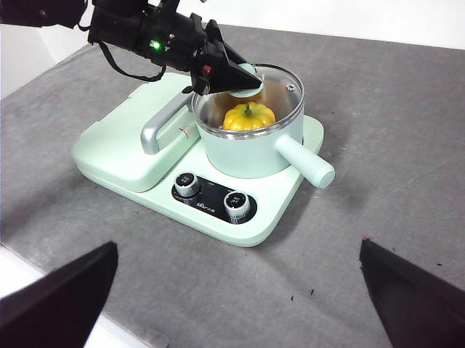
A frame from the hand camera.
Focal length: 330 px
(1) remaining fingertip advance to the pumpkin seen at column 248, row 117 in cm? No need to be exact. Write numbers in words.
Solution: Thirty-eight centimetres.
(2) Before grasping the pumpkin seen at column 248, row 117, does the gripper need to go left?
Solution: No.
